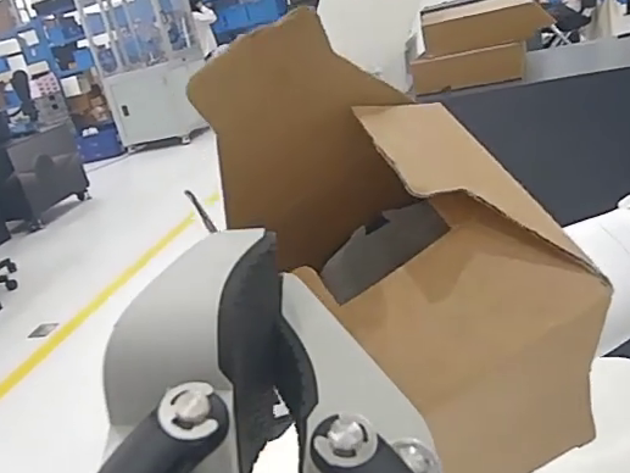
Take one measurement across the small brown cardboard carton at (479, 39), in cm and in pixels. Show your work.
Actual span ≈ 16.3 cm
Edge pixels: (473, 1), (486, 83)
Apparent span = sqrt((486 - 473)^2 + (83 - 1)^2) = 83 px
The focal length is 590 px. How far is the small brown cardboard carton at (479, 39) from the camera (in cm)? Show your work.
Depth = focal length * actual span / apparent span = 590 * 16.3 / 83 = 115.9 cm
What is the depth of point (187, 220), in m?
3.762
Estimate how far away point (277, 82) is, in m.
0.149
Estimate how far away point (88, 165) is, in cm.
631.0
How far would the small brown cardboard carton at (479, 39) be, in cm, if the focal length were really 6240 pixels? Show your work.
Depth = focal length * actual span / apparent span = 6240 * 16.3 / 83 = 1225.4 cm
